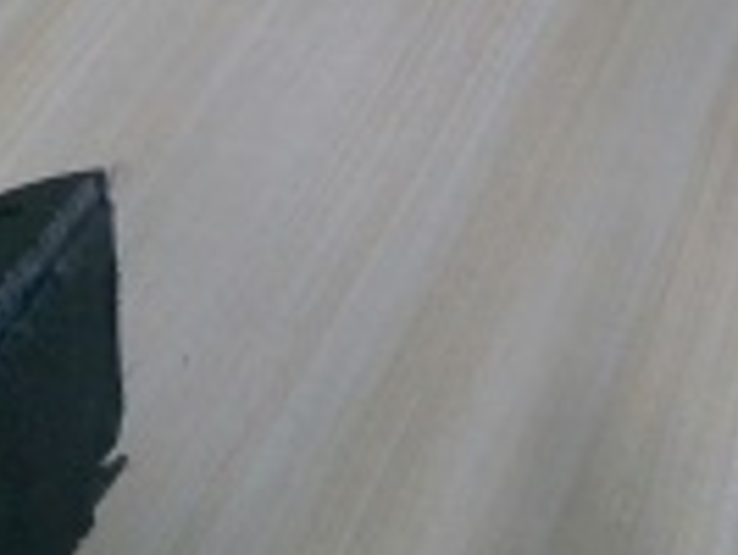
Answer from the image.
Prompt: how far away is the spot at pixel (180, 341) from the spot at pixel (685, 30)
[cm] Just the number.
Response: 10.7

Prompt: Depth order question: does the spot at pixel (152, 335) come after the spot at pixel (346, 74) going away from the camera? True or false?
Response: False

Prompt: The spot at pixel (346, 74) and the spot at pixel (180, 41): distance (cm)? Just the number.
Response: 3.1

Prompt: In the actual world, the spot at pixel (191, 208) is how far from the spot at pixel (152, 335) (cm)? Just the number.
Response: 2.4

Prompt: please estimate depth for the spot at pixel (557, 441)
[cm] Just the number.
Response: 17.2

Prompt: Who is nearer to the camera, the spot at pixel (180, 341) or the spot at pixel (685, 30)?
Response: spot at pixel (180, 341)

